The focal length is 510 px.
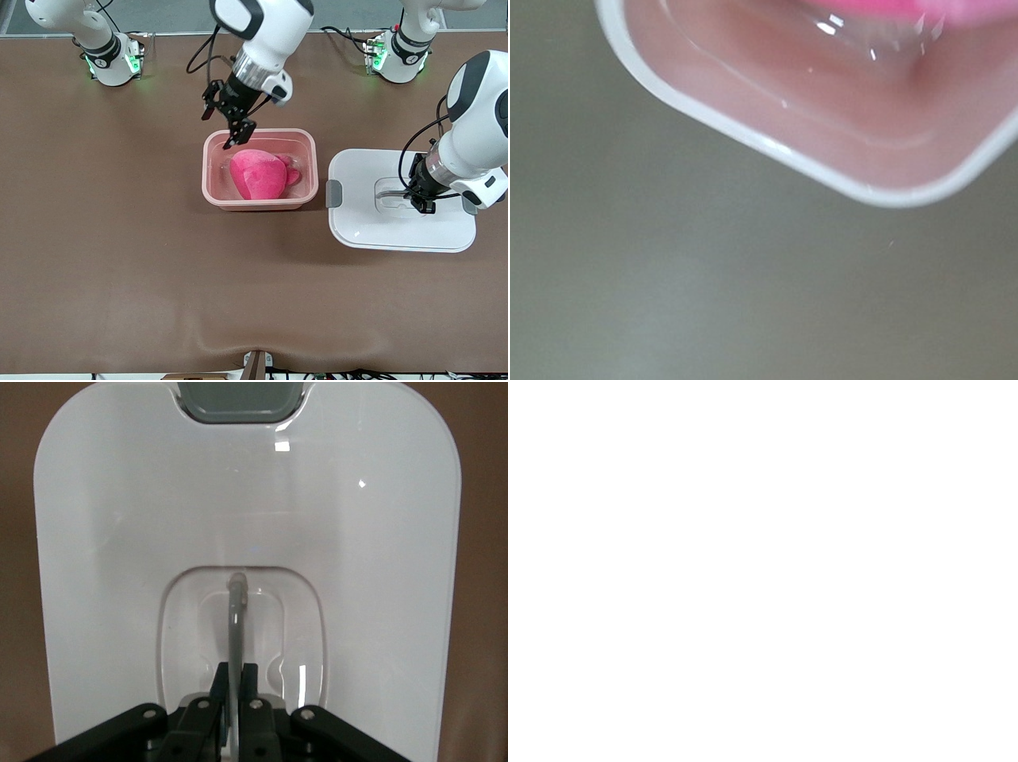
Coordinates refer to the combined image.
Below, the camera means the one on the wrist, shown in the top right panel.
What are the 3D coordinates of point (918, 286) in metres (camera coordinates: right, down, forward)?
(0.182, 0.113, 0.576)

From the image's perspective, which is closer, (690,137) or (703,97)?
(703,97)

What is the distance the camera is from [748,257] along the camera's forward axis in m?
0.585

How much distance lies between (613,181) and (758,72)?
0.243m

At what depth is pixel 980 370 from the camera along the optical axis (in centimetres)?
66.5

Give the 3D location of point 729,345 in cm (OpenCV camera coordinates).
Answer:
(-4.6, 21.5, 70.0)

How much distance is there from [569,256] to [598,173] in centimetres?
14.4

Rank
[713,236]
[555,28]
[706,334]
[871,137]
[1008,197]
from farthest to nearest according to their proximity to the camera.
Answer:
1. [706,334]
2. [713,236]
3. [1008,197]
4. [555,28]
5. [871,137]

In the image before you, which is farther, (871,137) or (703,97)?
(871,137)

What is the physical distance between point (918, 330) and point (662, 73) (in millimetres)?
484

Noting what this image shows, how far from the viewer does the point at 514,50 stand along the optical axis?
18.25 inches

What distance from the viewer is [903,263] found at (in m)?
0.558

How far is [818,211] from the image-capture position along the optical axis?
528 millimetres

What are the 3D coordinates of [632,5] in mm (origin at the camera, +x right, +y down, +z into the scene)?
(-70, -100, 291)

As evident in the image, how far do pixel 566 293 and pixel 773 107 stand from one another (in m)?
0.459

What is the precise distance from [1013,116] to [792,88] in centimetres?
15.5

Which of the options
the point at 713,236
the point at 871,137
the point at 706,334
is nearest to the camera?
the point at 871,137

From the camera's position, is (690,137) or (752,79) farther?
(690,137)

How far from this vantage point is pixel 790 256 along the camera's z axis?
0.574 m

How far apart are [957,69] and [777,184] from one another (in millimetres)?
203

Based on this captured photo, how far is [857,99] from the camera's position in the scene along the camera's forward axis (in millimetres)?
389

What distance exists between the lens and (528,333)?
74.5cm

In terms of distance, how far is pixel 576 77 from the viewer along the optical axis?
0.473m
